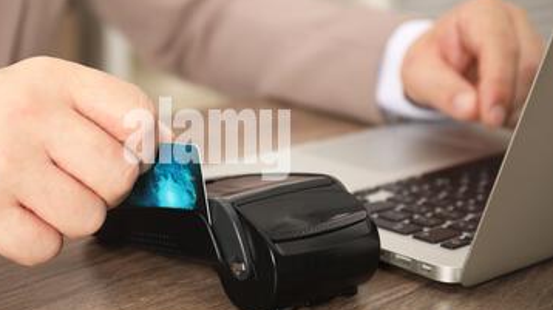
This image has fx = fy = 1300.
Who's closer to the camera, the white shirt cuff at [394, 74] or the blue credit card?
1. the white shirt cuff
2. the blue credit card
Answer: 2
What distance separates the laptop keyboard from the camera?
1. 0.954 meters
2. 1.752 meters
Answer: 1
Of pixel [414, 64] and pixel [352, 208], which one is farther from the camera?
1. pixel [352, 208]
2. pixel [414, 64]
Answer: 2
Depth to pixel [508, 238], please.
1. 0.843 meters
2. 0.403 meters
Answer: 1
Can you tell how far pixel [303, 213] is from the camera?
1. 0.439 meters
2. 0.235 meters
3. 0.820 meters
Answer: 3
